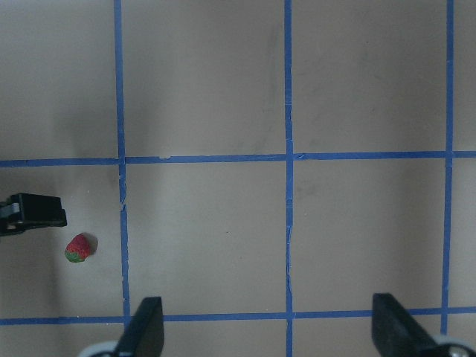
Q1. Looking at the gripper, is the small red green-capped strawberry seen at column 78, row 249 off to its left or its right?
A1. Easy: left.

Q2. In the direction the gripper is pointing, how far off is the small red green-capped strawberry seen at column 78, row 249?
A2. Around 31.5 centimetres to go.

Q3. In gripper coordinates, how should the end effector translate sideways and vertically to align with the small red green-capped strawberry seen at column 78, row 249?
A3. The gripper should go 24.1 centimetres left and 7.4 centimetres down.

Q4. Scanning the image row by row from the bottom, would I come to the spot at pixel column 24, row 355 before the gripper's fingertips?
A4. Yes.

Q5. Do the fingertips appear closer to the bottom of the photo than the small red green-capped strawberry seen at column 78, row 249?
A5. Yes.

